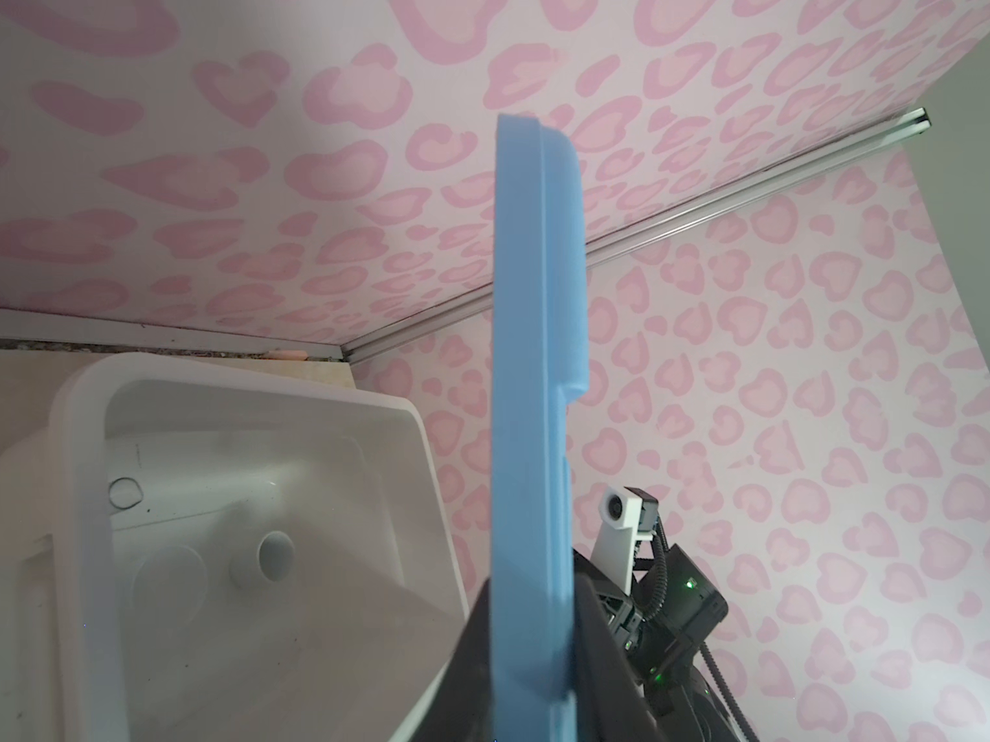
Q: If I crop a thin strip at a time from the right side, which of the lid at (535, 368) or the small white cup at (266, 555) stays in the picture longer?
Options: the lid | the small white cup
A: the small white cup
Q: With only the camera's flash lighting them and equally reflective surfaces, which should I tell someone will look dimmer, the lid at (535, 368) or the small white cup at (266, 555)?
Options: the lid | the small white cup
A: the small white cup
Q: A shout from the camera bounces off each object. Which of the lid at (535, 368) or the small white cup at (266, 555) sends its echo back quicker?
Options: the small white cup | the lid
A: the lid
Q: Tap the lid at (535, 368) on its right side, camera view. Does the lid at (535, 368) end up closer or farther, relative to the small white cup at (266, 555)?
Options: farther | closer
A: closer
